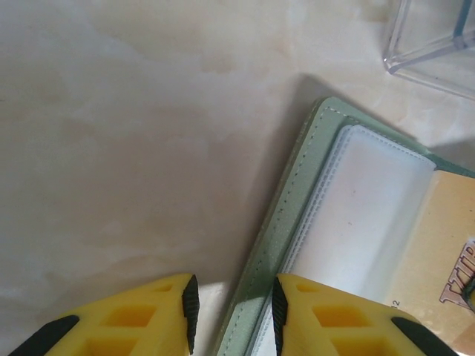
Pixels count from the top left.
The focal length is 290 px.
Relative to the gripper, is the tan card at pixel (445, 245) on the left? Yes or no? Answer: No
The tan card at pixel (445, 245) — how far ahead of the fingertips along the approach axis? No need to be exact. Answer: Approximately 2 centimeters
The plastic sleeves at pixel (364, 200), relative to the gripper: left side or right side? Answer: Right
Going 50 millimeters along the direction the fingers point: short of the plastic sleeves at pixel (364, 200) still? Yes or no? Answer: No
